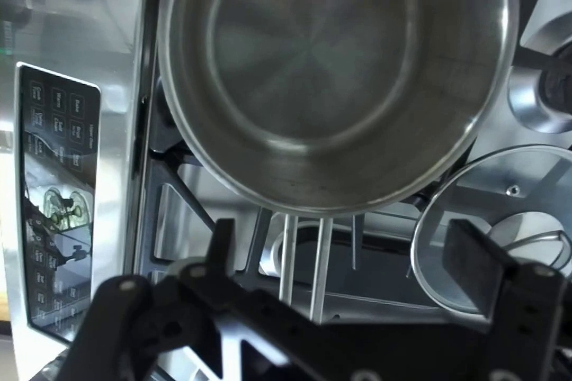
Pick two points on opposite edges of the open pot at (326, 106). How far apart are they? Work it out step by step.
True size ≈ 16.5 cm
Edge pixels: (168, 109), (489, 109)
Size in pixels = 489 - 168 = 321 px
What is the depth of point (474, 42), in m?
0.206
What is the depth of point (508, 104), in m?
0.374
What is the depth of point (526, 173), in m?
0.335
